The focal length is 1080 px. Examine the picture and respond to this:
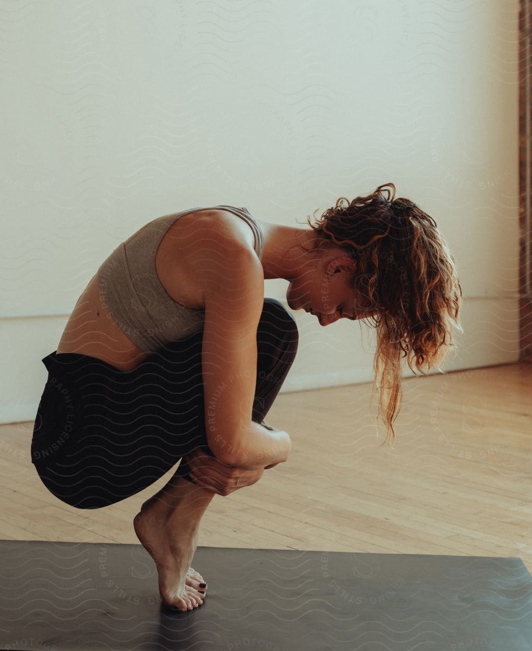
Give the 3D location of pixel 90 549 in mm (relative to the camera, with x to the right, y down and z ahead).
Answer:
(-340, 433, 2093)

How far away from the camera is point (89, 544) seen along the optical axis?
6.96ft

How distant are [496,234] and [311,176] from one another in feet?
2.83

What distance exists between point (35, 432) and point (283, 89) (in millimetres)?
2129

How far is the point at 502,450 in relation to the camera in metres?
2.88

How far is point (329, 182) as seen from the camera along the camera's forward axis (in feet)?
12.2

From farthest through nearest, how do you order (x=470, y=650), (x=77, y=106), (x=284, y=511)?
(x=77, y=106) → (x=284, y=511) → (x=470, y=650)

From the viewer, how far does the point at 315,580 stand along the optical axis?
192 cm

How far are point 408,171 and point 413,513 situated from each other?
6.03 feet

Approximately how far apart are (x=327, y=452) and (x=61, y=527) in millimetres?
871

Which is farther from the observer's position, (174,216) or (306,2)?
(306,2)

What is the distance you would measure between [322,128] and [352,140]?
0.12m

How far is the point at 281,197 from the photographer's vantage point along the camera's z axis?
365cm

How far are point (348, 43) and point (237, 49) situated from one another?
17.2 inches

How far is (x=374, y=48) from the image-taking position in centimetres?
377

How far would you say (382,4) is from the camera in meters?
3.78

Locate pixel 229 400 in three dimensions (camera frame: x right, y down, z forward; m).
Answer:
(-0.05, 0.11, 1.57)

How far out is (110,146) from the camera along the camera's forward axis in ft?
10.9

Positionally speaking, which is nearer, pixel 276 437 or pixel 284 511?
pixel 276 437

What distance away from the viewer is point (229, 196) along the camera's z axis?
11.7ft

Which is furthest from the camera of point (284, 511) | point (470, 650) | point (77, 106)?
point (77, 106)

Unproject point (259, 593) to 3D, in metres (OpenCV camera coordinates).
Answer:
(-0.01, 0.46, 1.85)
